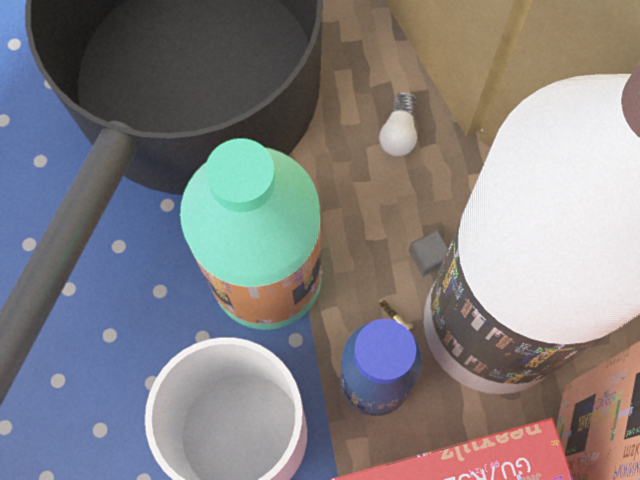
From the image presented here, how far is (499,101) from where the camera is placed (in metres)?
0.523

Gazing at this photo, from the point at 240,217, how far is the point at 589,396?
8.22 inches

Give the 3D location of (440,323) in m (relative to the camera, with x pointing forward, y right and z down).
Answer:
(0.481, 0.065, 0.045)

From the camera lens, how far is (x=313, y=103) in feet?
1.860

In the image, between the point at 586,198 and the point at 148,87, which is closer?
the point at 586,198

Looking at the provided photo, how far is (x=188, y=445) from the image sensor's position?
0.521m

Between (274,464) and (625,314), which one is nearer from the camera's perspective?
(625,314)

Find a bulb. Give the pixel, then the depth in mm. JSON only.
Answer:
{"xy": [400, 126], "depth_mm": 558}

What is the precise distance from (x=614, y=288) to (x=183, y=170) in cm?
29.3

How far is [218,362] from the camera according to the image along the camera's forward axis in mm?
487

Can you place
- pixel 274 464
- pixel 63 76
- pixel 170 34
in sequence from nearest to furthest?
1. pixel 274 464
2. pixel 63 76
3. pixel 170 34

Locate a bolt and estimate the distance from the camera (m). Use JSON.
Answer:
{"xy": [395, 315], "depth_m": 0.538}

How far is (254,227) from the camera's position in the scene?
40.9 cm

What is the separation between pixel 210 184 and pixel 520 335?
5.91 inches

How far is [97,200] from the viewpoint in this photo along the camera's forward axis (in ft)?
1.527

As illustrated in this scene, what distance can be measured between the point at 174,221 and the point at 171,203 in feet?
0.041

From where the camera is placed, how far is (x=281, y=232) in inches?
16.46

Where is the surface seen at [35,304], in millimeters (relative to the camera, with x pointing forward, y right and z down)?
(434, -139, 32)

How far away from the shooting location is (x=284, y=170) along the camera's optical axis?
425 millimetres
